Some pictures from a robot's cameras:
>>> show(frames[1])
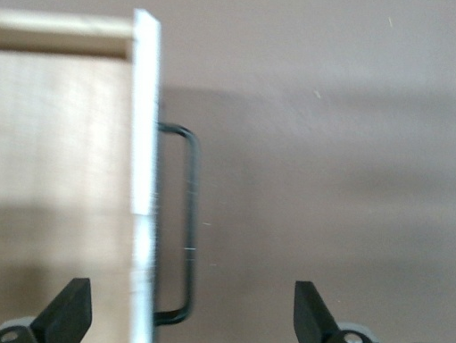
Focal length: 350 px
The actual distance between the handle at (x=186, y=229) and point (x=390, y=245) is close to 0.268 m.
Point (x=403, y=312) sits 0.468 m from the camera.
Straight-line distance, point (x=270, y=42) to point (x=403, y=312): 0.396 m.
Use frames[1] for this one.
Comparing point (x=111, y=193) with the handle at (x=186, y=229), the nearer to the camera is point (x=111, y=193).
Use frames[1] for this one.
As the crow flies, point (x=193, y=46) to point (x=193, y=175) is 0.158 m.
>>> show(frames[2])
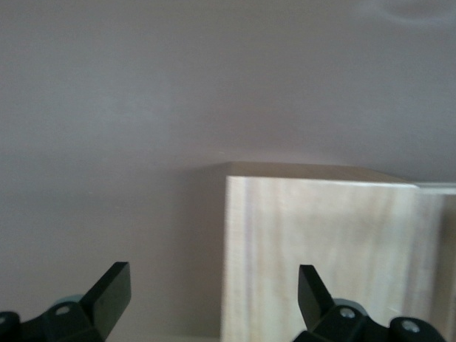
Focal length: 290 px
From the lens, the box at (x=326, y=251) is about 0.398 m away.
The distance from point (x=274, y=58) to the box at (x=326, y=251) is 0.386 m.
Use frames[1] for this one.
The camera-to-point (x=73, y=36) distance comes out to 0.243 m.
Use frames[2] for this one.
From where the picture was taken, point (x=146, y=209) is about 0.626 m away.
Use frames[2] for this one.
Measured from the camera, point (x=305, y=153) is 0.592 m away.
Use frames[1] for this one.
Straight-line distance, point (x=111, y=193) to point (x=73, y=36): 0.119 m.
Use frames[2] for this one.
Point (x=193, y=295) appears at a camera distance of 0.642 m.
